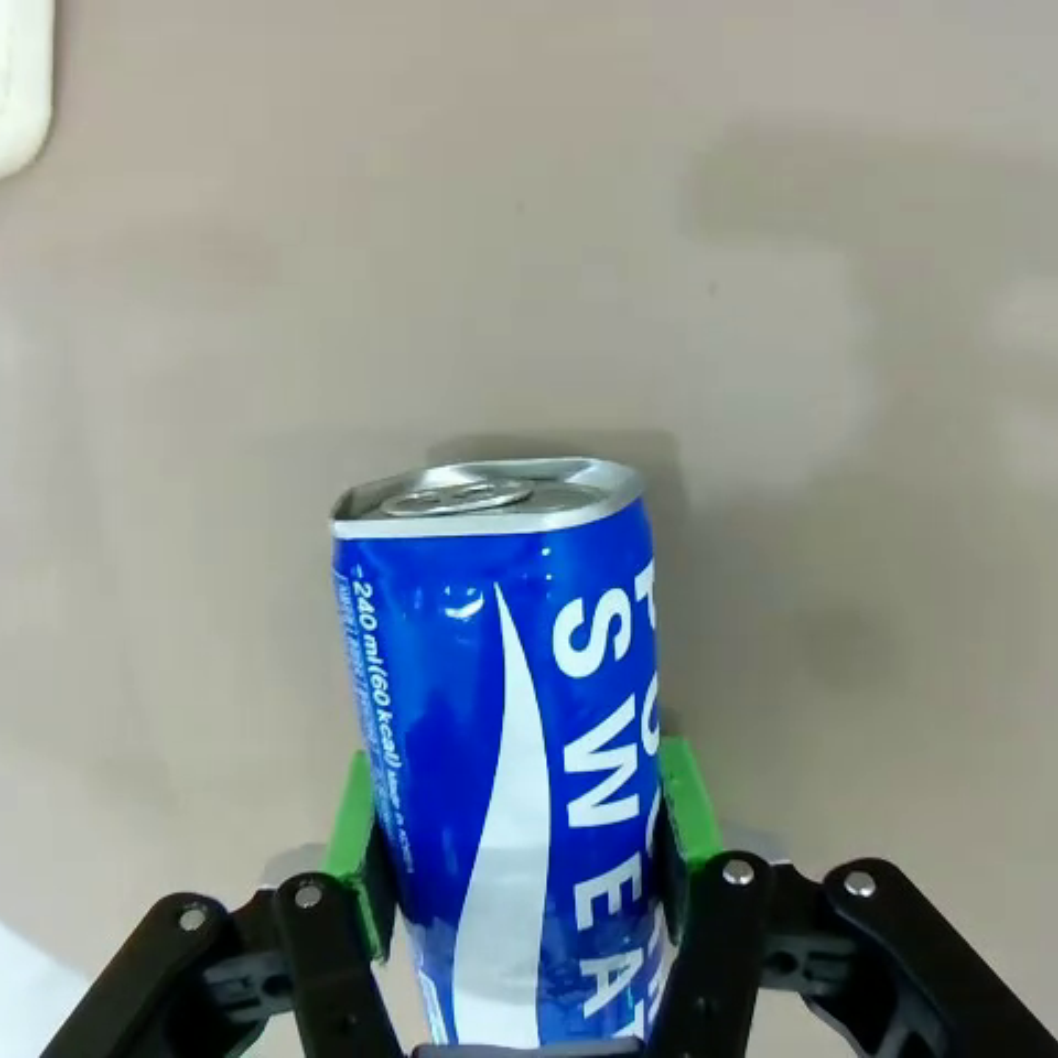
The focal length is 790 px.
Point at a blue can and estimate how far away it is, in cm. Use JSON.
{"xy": [494, 583], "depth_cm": 10.6}
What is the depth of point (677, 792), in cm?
13.2
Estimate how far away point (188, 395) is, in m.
0.172
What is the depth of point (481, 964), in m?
0.122
